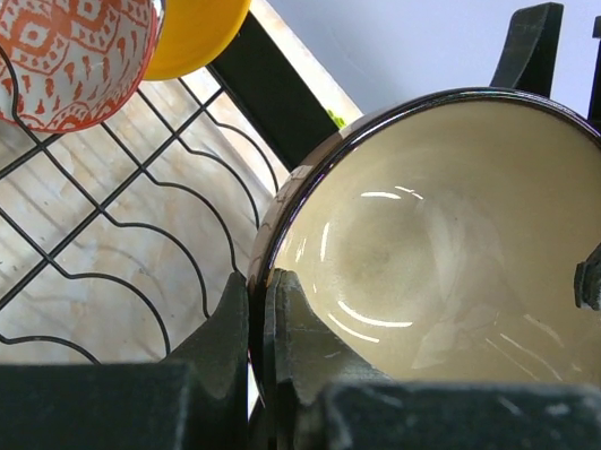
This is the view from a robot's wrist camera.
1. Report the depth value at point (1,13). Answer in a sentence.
Point (1,13) has a depth from the camera of 210 mm.
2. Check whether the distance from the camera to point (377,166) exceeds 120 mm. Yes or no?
yes
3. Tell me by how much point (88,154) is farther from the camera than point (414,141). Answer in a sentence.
Seen from the camera, point (88,154) lies further off than point (414,141) by about 101 mm.
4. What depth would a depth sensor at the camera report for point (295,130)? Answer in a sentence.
The distance from the camera to point (295,130) is 327 mm.
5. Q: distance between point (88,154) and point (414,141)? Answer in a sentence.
The real-world distance between point (88,154) and point (414,141) is approximately 179 mm.
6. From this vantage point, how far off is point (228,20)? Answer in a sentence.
Point (228,20) has a depth from the camera of 233 mm.
